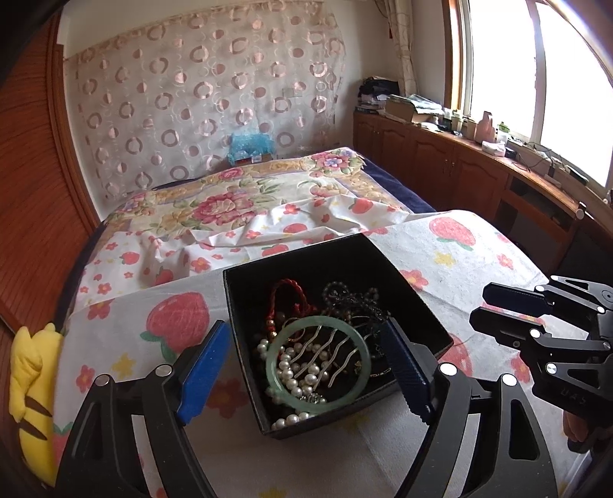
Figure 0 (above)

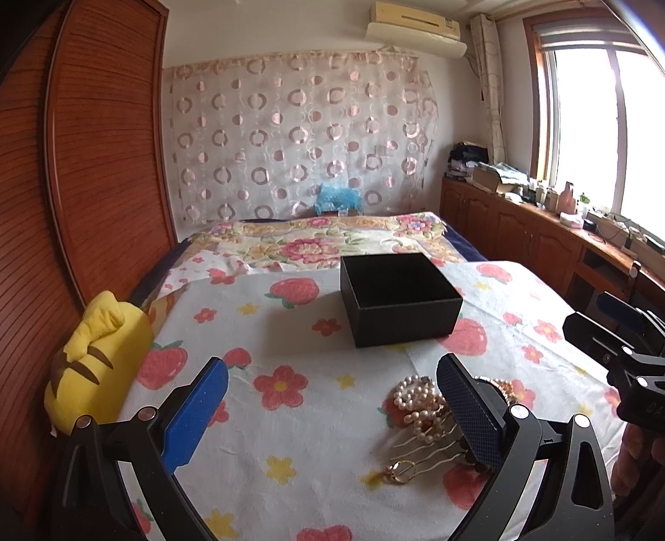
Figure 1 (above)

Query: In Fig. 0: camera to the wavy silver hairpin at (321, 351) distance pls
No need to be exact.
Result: I'd estimate 16 cm.
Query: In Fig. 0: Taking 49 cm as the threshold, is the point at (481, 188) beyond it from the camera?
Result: Yep.
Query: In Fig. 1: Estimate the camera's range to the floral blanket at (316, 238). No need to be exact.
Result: The floral blanket at (316, 238) sits about 134 cm away.
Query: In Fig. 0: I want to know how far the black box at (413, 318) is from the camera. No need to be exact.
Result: It's about 16 cm away.
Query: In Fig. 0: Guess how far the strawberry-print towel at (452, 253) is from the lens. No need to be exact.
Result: Around 27 cm.
